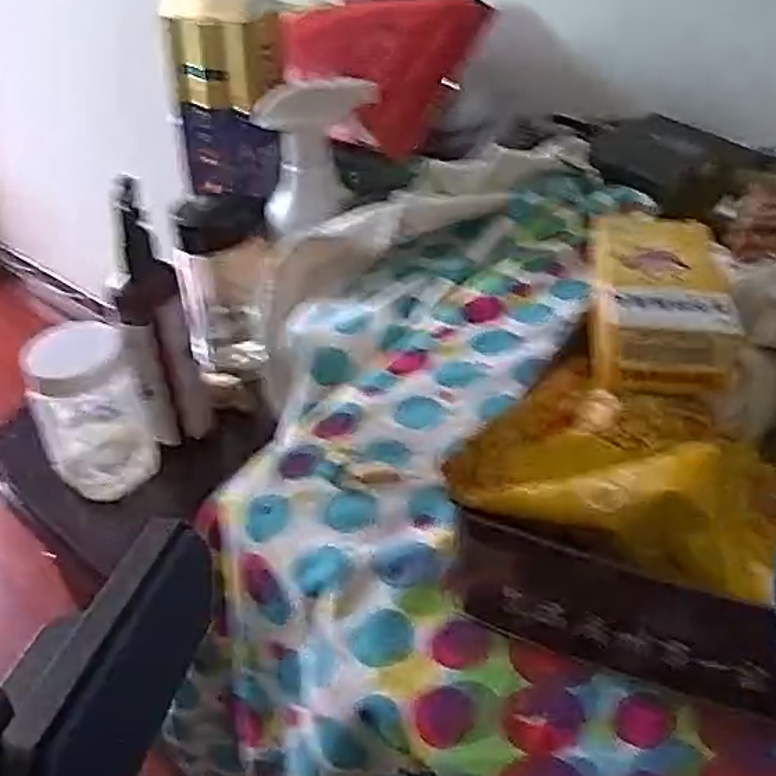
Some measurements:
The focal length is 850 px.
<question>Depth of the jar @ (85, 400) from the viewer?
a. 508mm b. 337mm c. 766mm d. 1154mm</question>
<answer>a. 508mm</answer>
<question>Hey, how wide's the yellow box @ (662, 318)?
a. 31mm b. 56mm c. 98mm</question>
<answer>b. 56mm</answer>
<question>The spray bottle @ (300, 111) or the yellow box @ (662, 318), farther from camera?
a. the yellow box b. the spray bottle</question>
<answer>b. the spray bottle</answer>
